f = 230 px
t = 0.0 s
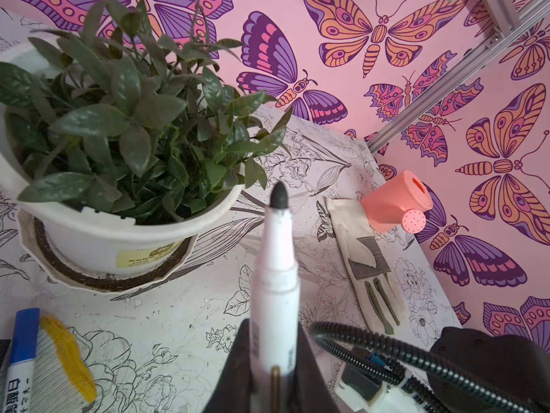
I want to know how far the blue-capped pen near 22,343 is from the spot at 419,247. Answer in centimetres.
76.2 cm
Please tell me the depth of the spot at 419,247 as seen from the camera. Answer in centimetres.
65.4 cm
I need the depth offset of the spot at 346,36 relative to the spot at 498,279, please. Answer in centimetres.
-8.3 cm
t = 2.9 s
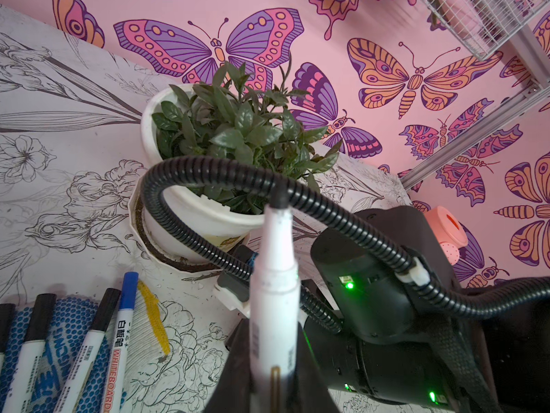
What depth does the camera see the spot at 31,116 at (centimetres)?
27.9 cm
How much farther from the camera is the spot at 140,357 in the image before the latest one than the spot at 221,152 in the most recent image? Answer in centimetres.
4.5 cm
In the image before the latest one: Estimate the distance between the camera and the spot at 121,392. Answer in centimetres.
20.1 cm
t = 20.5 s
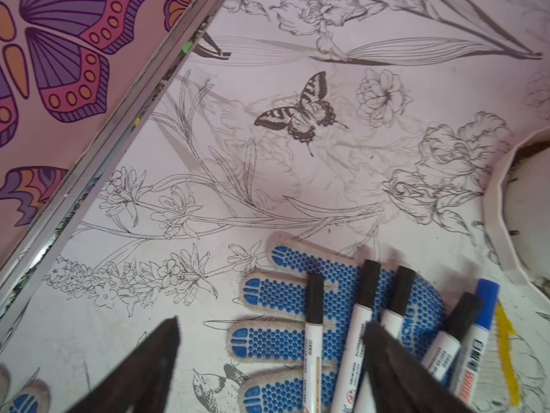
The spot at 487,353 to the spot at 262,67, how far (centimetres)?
31.0 cm
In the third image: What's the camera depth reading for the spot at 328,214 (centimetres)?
21.5 cm
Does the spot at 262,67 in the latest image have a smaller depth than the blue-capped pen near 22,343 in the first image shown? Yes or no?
no
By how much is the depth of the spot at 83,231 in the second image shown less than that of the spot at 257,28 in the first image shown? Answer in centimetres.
17.1 cm
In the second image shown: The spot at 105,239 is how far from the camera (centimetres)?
25.9 cm
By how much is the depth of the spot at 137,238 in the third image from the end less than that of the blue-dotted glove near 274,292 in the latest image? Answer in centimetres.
6.5 cm
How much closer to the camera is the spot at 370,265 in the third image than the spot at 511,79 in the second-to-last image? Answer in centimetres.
39.6 cm
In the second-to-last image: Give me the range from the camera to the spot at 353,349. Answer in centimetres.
17.7 cm
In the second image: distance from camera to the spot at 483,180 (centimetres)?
66.7 cm
